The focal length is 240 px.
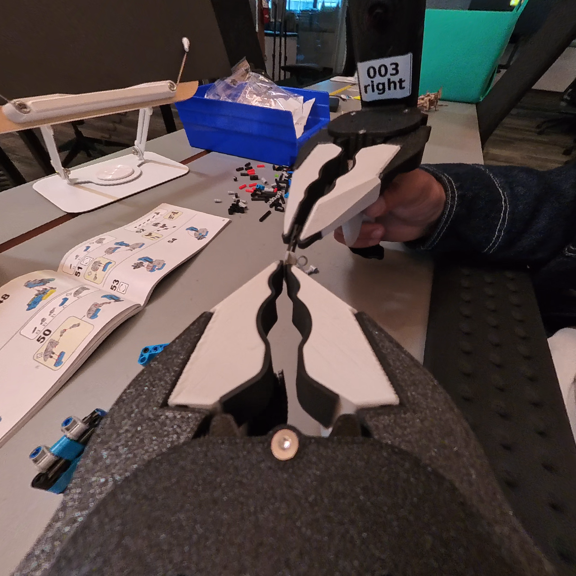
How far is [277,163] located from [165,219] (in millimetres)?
275

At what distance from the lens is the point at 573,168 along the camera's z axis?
24.8 centimetres

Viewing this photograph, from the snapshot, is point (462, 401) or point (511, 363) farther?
point (511, 363)

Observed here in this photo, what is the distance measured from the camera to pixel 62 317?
0.222 meters

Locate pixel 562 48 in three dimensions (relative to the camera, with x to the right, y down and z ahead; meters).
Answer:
(0.684, -0.597, 0.602)

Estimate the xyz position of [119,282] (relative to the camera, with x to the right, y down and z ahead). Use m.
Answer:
(-0.184, -0.006, 0.264)

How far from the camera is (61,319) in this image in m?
0.221

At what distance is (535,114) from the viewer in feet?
11.818

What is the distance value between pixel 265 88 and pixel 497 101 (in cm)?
77.9

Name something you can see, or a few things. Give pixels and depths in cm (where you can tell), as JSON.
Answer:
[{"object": "open instruction booklet", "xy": [124, 265], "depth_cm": 27.6}, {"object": "blue bin", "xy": [249, 124], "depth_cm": 47.8}, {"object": "thin dark pin", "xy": [290, 247], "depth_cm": 14.4}, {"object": "blue-and-black sub-assembly", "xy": [59, 448], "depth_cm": 13.5}, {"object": "blue beam", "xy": [149, 352]}]

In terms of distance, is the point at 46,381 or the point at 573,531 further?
the point at 46,381

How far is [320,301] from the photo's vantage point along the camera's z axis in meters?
0.102

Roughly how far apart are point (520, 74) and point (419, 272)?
94.6 centimetres

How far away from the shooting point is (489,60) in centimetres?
92.7

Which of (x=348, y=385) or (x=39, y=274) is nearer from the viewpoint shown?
(x=348, y=385)

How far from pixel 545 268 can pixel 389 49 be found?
0.878ft

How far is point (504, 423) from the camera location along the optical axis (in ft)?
0.560

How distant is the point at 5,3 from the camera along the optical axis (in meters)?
0.253
